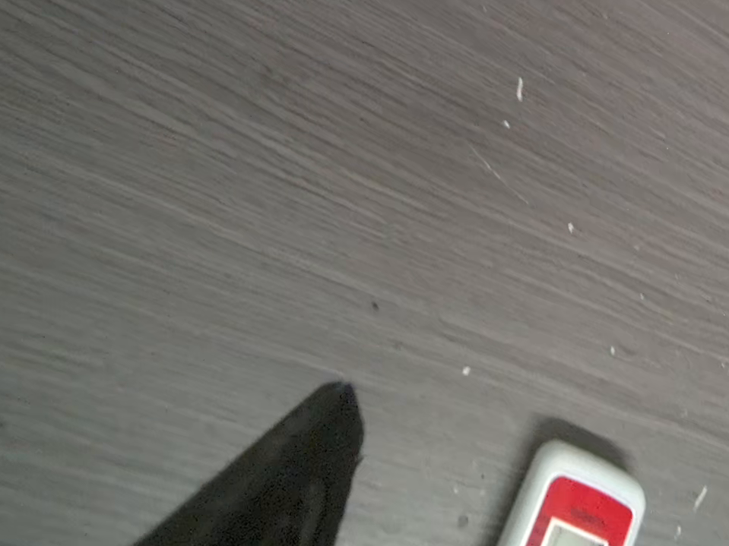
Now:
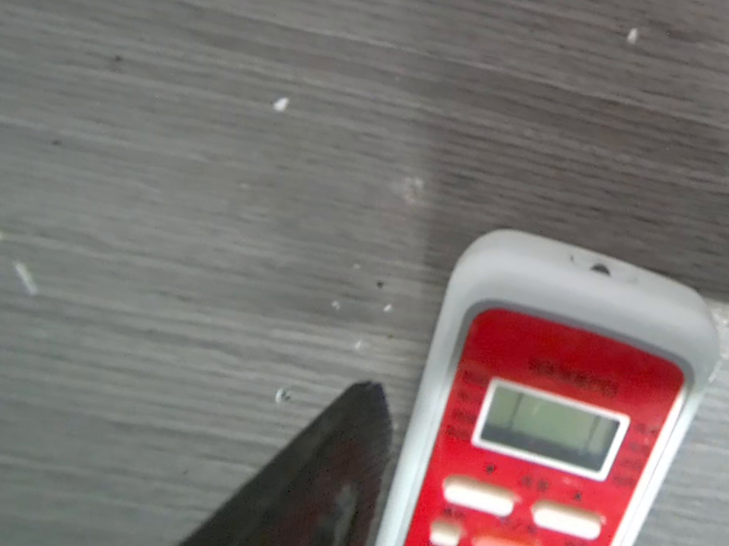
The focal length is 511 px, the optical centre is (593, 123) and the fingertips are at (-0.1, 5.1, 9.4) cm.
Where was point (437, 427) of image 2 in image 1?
out of view
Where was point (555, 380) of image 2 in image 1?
[580, 520]
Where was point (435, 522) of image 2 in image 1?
out of view
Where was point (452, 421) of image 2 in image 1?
out of view
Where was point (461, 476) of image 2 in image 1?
out of view
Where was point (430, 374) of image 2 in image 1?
[513, 527]
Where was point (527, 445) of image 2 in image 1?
out of view
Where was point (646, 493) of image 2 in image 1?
out of view
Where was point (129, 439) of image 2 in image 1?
out of view
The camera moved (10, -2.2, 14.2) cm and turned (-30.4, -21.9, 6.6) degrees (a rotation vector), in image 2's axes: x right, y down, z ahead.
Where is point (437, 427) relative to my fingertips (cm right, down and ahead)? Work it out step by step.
Match in image 1: out of view, so can't triangulate
Depth by eye ≈ 10.0 cm
Right of the camera ≈ -3.1 cm
Down from the camera ≈ 5.6 cm
Offset = (right, down, depth) - fingertips = (-3.1, 5.6, 10.0) - (-0.1, 5.1, 9.4) = (-3.0, 0.5, 0.6) cm
Would closing now pinch that exact spot? maybe
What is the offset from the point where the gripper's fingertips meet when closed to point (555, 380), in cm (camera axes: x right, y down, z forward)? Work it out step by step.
Match in image 1: (580, 520)
Lens distortion: small
With the camera's turn undone = (580, 520) rotated by (30.4, 21.9, -6.6) degrees = (794, 190)
Parallax in x = 794 - 555 = 239 px
Pixels from centre = 794 - 593 = 201 px
Depth = (focal length · move right - pixels from centre · move ahead) / parallax = (511 · 10 - 201 · 14.2) / 239 = (5110 - 2854.2) / 239 = 2255.8 / 239 = 9.4 cm
Right of the camera ≈ -0.7 cm
Down from the camera ≈ 4.5 cm
Offset = (right, down, depth) - fingertips = (-0.7, 4.5, 9.4) - (-0.1, 5.1, 9.4) = (-0.6, -0.6, 0.0) cm
Would closing now pinch that exact spot? yes
